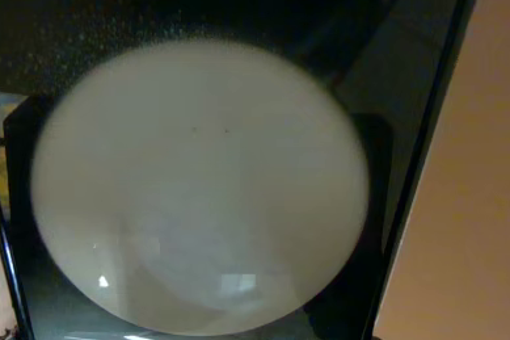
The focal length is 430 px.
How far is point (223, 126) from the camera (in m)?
0.069
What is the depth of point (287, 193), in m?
0.073
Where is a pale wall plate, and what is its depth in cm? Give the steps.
Location: (202, 179)
Edges: (33, 202), (367, 172)
Size in pixels = √((367 − 33)² + (202 − 172)²) = 335 px
Real size ≈ 5.7 cm
Depth = focal length × real size / size in pixels = 430 × 5.7 / 335 = 7.3 cm
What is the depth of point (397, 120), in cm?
6.9
